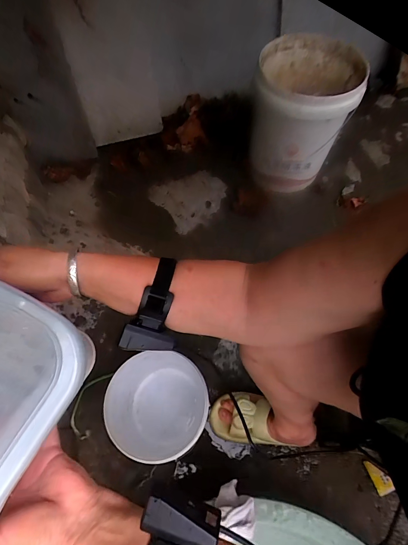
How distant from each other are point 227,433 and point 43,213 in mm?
866

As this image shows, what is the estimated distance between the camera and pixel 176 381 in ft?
2.583

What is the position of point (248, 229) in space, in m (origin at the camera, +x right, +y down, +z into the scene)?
(0.152, -0.148, 1.008)

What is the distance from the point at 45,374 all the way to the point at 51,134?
0.931 m

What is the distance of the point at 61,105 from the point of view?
2.974ft

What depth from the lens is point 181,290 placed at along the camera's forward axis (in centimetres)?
36.0

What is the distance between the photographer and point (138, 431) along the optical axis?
0.733 m

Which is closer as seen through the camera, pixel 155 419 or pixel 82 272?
pixel 82 272

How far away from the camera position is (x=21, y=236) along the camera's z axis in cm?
79.8

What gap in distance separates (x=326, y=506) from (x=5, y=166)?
46.55 inches

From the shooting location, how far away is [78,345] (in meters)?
0.272

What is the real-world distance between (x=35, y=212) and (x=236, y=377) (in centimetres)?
77.9

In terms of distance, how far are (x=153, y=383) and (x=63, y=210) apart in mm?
673

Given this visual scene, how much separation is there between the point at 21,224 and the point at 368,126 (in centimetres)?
122.4

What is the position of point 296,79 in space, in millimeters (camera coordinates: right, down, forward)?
(267, -555, 852)

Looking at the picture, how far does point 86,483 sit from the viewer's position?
305 millimetres

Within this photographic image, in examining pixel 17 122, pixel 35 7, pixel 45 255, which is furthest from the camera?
pixel 17 122

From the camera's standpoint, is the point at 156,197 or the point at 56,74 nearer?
the point at 56,74

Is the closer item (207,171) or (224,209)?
(224,209)

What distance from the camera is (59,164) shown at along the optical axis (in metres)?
1.060

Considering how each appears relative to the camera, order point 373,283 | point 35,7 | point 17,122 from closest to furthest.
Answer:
point 373,283 → point 35,7 → point 17,122

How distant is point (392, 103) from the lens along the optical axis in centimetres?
112.3

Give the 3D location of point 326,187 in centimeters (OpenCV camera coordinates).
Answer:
(42.2, -29.3, 101.8)
